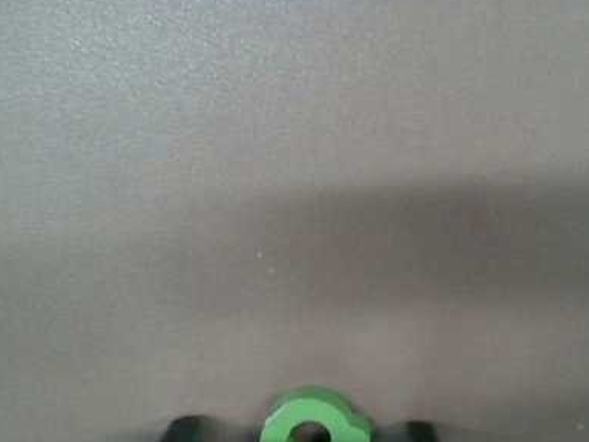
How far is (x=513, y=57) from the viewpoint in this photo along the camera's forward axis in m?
0.133

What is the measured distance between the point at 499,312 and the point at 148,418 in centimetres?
9.5

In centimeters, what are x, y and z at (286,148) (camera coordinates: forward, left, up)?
(14.3, 0.2, 1.7)

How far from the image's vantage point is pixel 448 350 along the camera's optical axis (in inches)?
5.70

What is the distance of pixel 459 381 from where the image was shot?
0.477ft

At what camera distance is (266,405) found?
0.153m

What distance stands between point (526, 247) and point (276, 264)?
0.061m

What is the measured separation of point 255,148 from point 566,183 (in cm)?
7.4

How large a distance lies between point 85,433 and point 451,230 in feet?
0.360

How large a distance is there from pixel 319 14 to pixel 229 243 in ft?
0.191

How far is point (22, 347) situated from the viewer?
159 mm

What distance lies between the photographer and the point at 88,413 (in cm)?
16.0

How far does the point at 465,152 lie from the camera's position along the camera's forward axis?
0.138m

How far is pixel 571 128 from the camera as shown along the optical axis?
134mm

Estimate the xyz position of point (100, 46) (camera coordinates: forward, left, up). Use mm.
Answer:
(145, 46, 41)

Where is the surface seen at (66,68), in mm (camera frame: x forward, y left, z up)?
(147, 54, 36)

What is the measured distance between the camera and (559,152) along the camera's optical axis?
5.31 inches

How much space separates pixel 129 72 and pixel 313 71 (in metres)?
0.044
